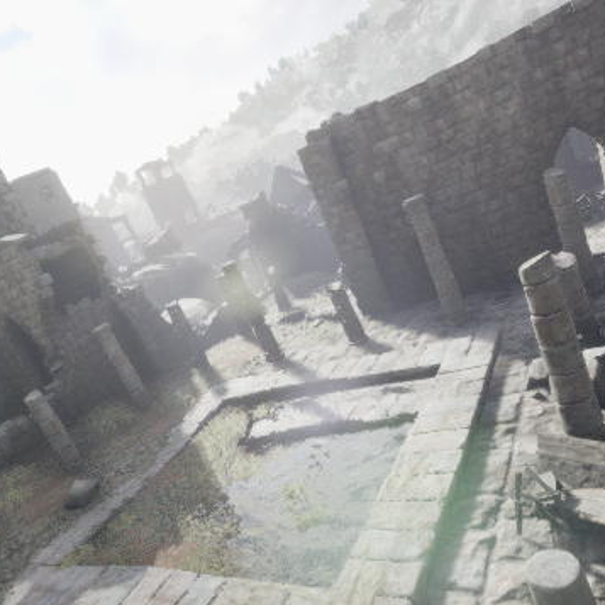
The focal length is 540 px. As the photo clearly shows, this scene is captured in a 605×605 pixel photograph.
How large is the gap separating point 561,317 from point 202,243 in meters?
49.1

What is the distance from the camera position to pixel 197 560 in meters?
10.4

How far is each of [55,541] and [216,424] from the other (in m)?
5.24

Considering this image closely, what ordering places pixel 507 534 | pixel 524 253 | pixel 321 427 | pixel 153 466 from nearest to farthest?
pixel 507 534 → pixel 321 427 → pixel 153 466 → pixel 524 253

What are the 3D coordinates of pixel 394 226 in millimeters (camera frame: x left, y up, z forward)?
(-3106, 2570, 19114)

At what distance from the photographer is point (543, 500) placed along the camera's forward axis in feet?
24.6

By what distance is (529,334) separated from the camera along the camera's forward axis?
1375 cm

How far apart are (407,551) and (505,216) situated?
41.0 ft

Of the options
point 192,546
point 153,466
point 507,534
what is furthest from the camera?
point 153,466

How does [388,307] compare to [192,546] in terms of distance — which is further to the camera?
[388,307]

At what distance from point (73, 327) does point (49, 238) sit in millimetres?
4467

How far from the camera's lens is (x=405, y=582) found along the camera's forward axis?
742 centimetres

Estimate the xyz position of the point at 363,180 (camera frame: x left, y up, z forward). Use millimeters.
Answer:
(-2027, 4099, 18949)

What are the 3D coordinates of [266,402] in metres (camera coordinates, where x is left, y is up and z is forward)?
(1.14, -3.16, 16.71)

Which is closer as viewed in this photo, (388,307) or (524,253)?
(524,253)

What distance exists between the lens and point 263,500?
11.6 m

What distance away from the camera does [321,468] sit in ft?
40.0

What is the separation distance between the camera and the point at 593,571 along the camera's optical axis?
22.2ft

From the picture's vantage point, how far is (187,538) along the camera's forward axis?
11374mm

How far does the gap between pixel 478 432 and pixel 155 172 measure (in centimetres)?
5627

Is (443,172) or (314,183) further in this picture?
(314,183)

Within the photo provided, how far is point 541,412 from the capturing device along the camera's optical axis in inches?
409

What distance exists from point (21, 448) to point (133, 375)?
4270 mm
